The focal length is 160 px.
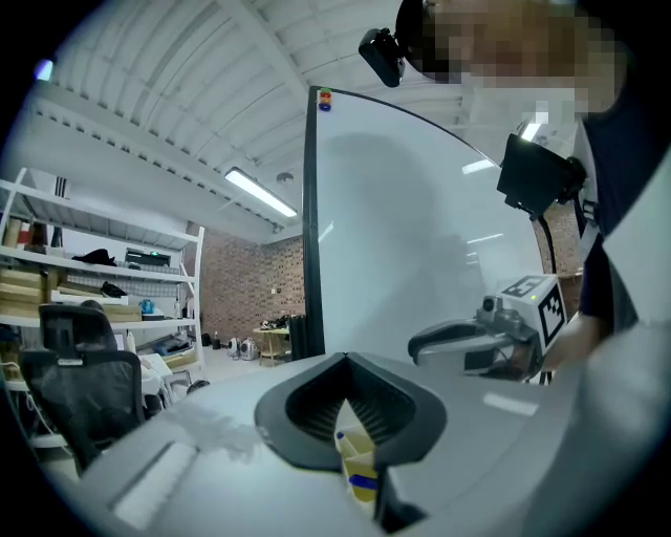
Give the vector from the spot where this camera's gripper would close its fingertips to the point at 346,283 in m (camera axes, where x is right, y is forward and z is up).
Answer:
(0.004, 0.098, 0.037)

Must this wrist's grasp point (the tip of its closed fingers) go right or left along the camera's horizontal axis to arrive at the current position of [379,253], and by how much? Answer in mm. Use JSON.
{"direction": "right", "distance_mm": 53}

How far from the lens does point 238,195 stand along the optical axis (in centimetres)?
193.7

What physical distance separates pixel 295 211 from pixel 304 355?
2264mm

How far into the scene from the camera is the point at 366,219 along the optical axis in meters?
0.23

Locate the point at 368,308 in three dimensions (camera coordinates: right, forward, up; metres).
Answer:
(0.042, 0.210, -0.051)

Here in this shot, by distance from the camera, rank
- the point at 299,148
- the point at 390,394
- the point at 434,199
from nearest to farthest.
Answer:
the point at 390,394, the point at 434,199, the point at 299,148

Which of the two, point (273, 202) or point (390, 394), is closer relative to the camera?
point (390, 394)

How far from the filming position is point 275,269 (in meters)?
3.14

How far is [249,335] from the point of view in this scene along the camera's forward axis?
3294mm

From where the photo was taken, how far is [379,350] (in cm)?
20.5

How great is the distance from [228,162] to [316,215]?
2222mm

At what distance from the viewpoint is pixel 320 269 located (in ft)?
0.65

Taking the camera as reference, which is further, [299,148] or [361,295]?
[299,148]

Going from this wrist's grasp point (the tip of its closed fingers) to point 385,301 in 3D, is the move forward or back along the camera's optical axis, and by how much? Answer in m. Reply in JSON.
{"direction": "forward", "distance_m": 0.109}

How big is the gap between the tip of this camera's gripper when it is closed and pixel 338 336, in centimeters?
8.7

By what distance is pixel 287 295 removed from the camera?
3.01m

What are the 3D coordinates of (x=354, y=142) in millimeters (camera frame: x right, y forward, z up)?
(34, 259, 254)

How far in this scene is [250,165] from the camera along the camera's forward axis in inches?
63.33

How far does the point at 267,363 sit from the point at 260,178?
3223 mm

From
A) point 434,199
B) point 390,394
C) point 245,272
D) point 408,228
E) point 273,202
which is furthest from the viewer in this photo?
point 245,272

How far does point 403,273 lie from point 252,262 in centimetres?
373.3

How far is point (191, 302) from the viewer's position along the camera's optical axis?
12.976 feet

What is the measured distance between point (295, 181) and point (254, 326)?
310.0cm

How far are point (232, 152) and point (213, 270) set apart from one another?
11.867 ft

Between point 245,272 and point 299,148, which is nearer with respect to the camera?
point 299,148

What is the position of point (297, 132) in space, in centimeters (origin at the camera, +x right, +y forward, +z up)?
(-42.0, 130.5, 144.3)
